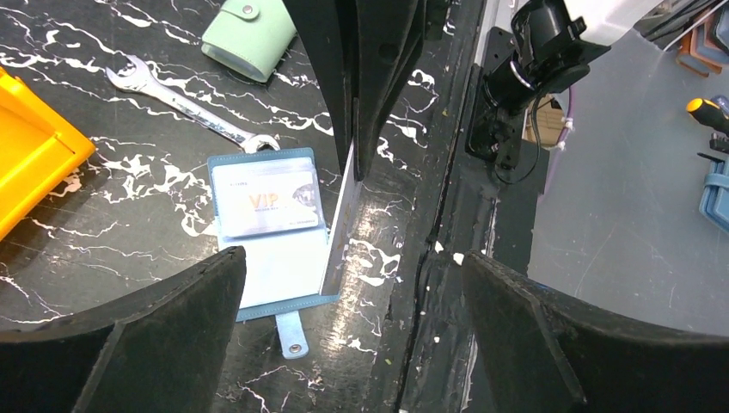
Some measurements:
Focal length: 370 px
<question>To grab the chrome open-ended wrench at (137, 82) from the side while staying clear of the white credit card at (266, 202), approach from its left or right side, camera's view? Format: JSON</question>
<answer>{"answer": "left"}</answer>
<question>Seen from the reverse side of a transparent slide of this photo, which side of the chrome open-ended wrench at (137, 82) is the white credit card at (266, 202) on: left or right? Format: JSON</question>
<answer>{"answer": "left"}</answer>
